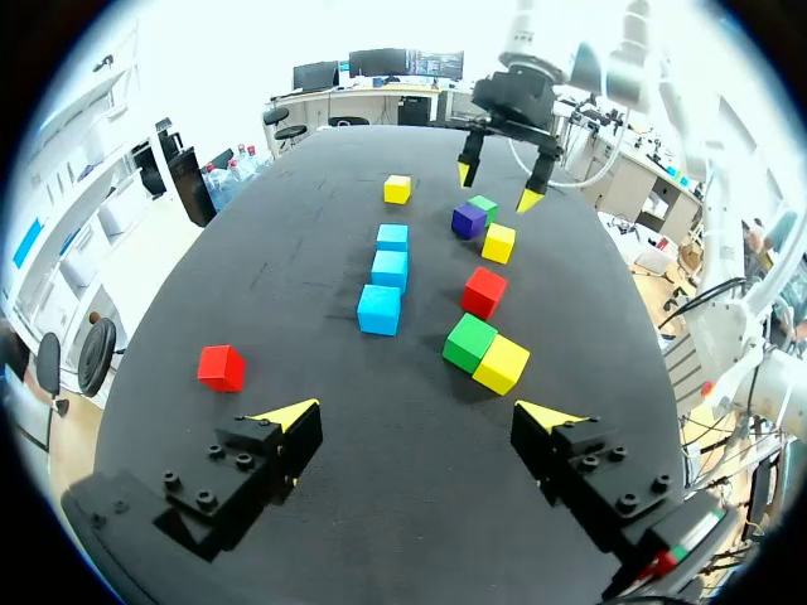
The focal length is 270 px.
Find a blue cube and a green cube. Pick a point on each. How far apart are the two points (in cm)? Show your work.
Blue cube: at (380, 303), depth: about 21.1 cm
Green cube: at (469, 340), depth: about 19.4 cm
Gap in the image plane: about 7.4 cm
Depth gap = 21.1 - 19.4 = 1.7 cm
Distance = sqrt(gap in the image plane^2 + depth gap^2) = sqrt(7.4^2 + 1.7^2) = 7.6 cm
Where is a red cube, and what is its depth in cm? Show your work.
Pixel: (486, 286)
Opposite edges: (466, 285), (498, 301)
Size in the image = sqrt((498 - 466)^2 + (301 - 285)^2) = 36 px
Actual size: about 3.2 cm
Depth = focal length * actual size / size in the image = 270 * 3.2 / 36 = 24.0 cm
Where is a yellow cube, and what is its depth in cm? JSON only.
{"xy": [502, 364], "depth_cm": 18.3}
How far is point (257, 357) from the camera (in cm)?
20.5
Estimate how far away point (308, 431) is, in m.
0.093
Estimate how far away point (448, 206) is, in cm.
36.0
